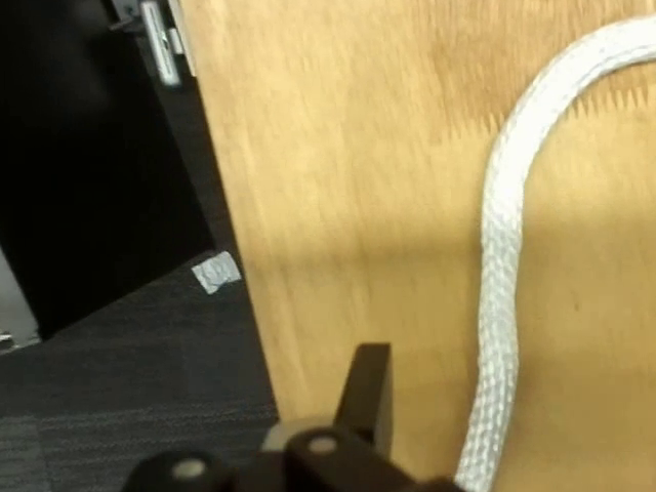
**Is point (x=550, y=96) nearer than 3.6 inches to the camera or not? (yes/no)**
no

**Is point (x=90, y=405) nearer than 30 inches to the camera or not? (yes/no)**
no

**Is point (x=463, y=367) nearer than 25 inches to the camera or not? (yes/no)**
yes

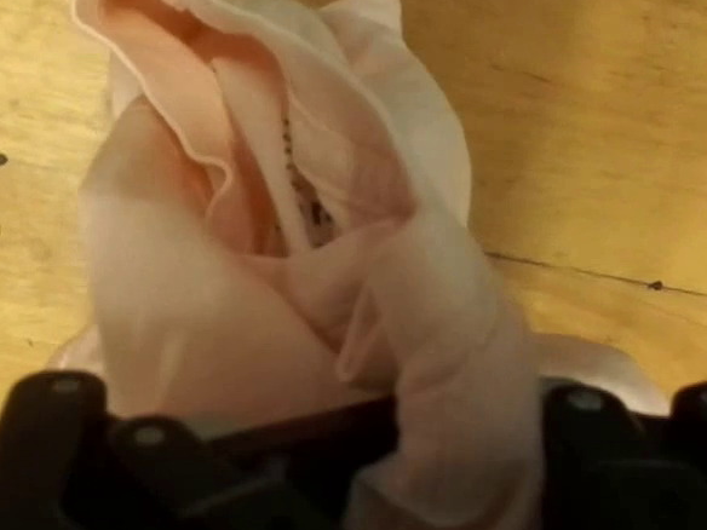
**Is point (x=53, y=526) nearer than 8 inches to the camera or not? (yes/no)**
yes

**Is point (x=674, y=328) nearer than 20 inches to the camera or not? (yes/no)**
yes

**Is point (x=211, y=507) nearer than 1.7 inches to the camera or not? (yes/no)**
no

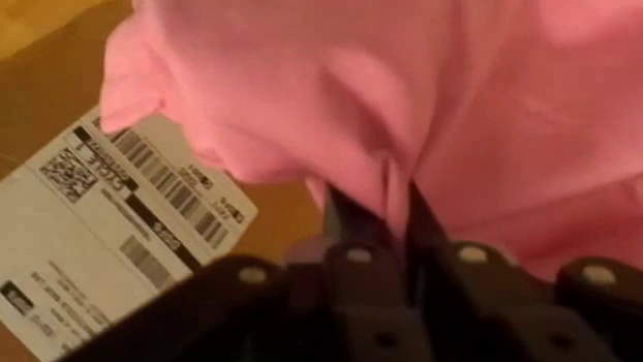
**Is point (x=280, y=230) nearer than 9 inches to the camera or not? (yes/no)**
no

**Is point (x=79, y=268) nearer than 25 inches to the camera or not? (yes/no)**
yes

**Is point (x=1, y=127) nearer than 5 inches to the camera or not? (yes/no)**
no

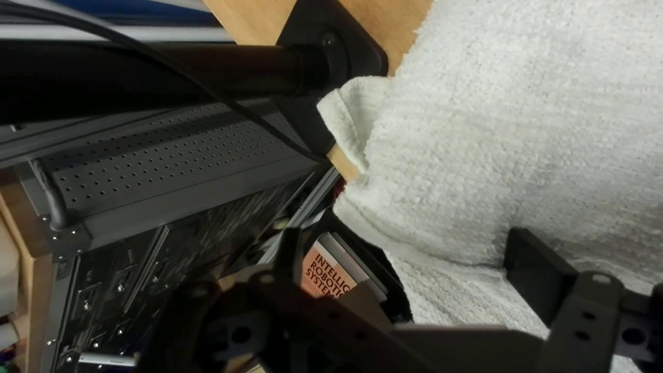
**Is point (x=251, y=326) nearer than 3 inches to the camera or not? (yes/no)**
no

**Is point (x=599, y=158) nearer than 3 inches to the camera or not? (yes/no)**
no

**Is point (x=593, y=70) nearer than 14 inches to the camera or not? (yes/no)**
yes

